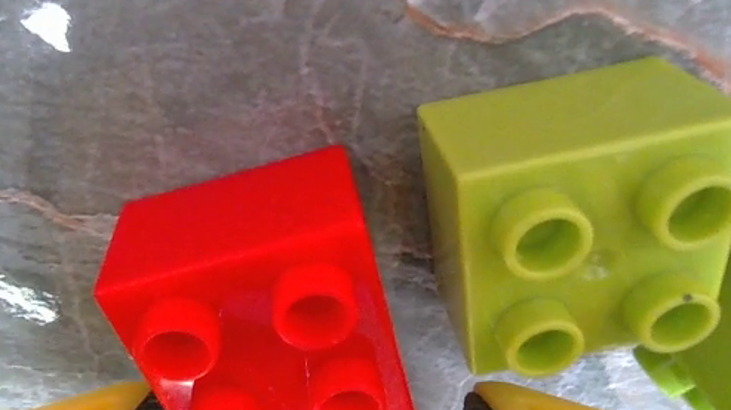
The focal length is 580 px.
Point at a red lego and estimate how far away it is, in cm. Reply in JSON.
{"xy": [237, 287], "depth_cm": 6.6}
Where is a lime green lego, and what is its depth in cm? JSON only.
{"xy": [587, 193], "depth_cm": 6.2}
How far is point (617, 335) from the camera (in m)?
0.072
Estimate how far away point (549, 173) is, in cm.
6.0
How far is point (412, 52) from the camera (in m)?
0.072
